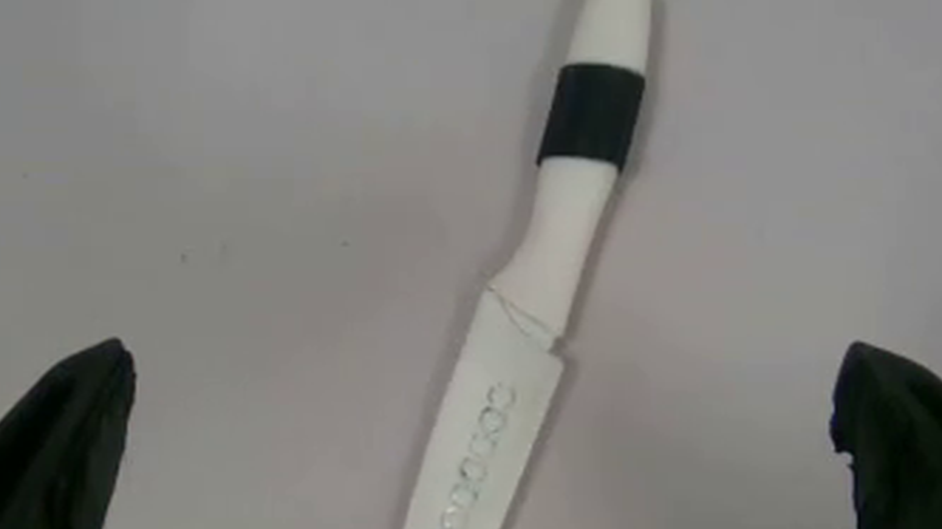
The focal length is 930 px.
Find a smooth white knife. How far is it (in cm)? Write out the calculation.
Pixel: (507, 369)
Endpoints: (474, 320), (551, 348)
Apparent size = √((551 − 474)² + (348 − 320)²) = 82 px
Real size ≈ 2.1 cm
Depth = focal length × real size / apparent size = 930 × 2.1 / 82 = 23.8 cm
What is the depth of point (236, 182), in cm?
25.8
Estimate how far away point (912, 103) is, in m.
0.23
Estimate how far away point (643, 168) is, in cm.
24.0
